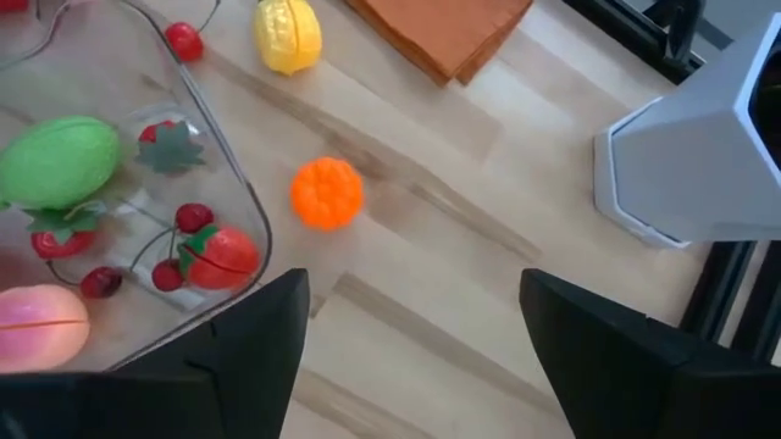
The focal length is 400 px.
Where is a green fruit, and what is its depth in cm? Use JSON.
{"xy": [60, 160], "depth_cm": 23.8}
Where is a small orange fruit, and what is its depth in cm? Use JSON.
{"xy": [327, 193], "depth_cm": 27.5}
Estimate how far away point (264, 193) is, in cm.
30.3
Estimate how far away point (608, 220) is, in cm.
35.3
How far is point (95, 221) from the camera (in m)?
0.258
